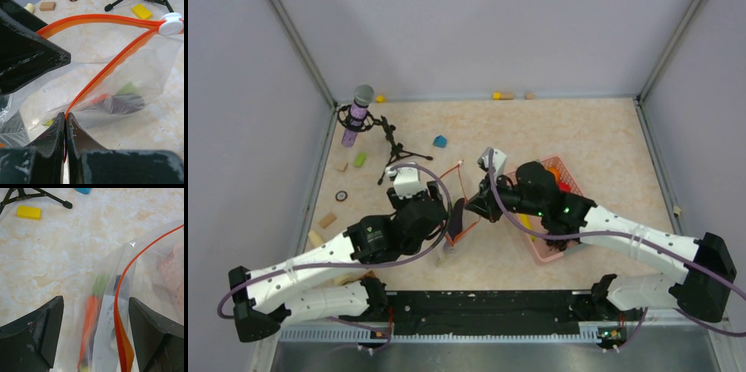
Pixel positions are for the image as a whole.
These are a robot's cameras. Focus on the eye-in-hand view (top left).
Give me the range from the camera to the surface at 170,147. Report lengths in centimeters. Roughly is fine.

33

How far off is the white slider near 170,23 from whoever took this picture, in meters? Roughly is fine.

0.13

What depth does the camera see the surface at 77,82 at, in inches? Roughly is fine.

16

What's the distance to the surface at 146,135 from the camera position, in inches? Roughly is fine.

13

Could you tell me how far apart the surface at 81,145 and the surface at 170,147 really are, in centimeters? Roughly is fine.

30

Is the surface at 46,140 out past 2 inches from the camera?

Yes.

